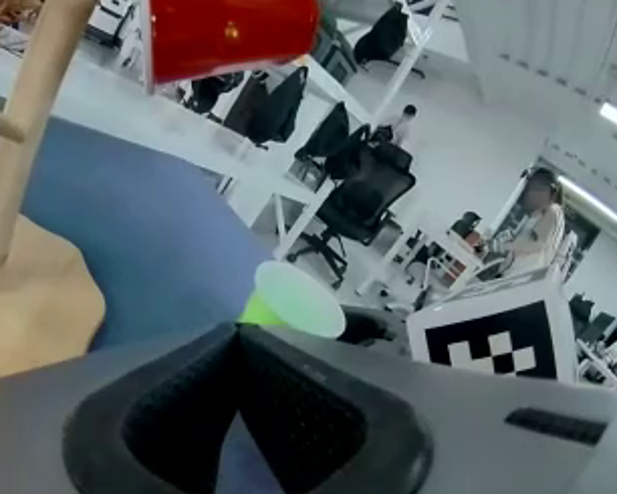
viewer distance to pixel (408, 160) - 2391 millimeters
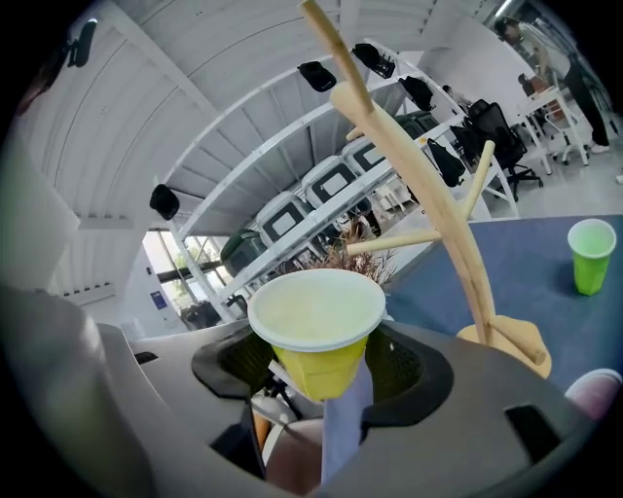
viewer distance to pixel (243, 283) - 640 millimeters
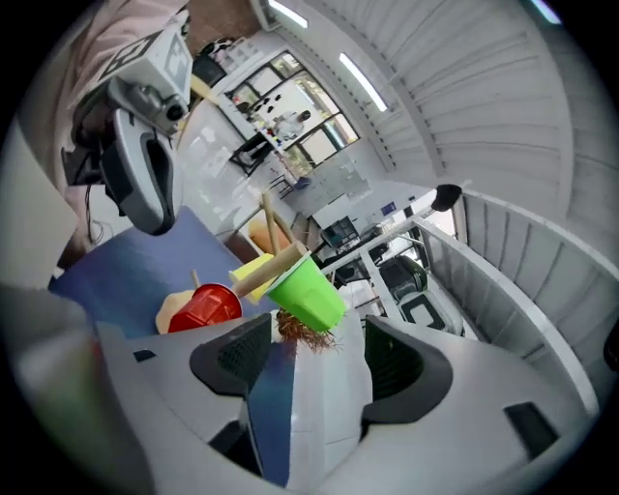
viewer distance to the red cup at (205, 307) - 120 millimeters
